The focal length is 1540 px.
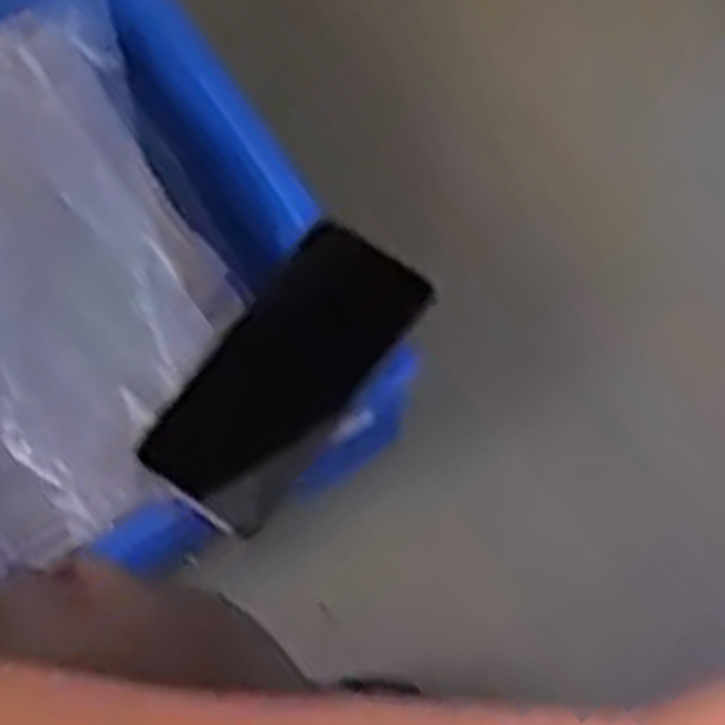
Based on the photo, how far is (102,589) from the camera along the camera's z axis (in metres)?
0.43

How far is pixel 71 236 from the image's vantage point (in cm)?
78.2

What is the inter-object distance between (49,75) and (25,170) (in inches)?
2.32

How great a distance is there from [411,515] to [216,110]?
28.7cm

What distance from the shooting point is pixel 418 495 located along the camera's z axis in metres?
0.97

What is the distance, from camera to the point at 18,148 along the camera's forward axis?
0.80 m

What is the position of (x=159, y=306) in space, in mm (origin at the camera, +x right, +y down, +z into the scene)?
(-104, -29, 785)

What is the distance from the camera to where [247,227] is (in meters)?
0.83

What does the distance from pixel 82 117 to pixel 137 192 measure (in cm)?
5.1

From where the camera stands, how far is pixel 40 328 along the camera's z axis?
2.522 feet

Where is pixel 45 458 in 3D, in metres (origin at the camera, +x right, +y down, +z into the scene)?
(-0.155, 0.047, 0.744)

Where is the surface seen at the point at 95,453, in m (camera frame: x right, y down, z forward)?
(-0.132, 0.045, 0.753)

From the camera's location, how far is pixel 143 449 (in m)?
0.76

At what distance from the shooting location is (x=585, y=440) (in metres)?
1.06

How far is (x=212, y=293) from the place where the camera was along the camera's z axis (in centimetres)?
80.3

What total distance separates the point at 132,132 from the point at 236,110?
0.256ft
